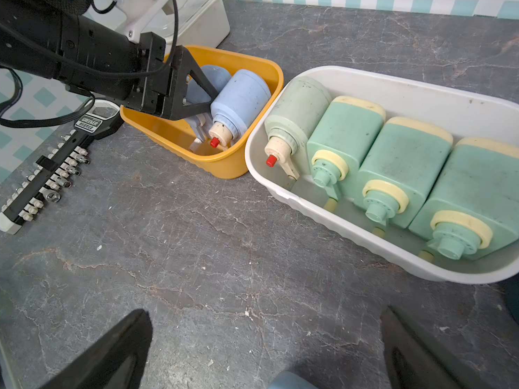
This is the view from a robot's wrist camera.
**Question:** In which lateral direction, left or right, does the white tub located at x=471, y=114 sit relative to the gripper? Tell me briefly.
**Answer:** Right.

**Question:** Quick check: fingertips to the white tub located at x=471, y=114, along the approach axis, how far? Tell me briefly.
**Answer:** About 0.172 m.

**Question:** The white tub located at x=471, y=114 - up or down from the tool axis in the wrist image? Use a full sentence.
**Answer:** Head up to aim at the white tub located at x=471, y=114.

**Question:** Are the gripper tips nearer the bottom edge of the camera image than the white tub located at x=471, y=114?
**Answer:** Yes.

